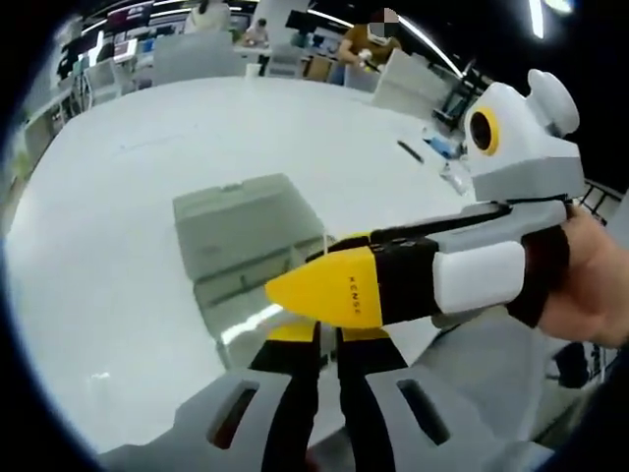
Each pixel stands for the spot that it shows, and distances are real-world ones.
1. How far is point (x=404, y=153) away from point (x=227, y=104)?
I'd say 22.9 in.
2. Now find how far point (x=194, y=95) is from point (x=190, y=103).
That's roughly 3.6 in.
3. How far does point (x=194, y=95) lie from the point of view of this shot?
Close to 20.1 in.
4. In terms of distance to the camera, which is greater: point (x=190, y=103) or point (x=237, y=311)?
Point (x=190, y=103) sits farther back.
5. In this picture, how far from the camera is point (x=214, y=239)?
That's 8.5 in.
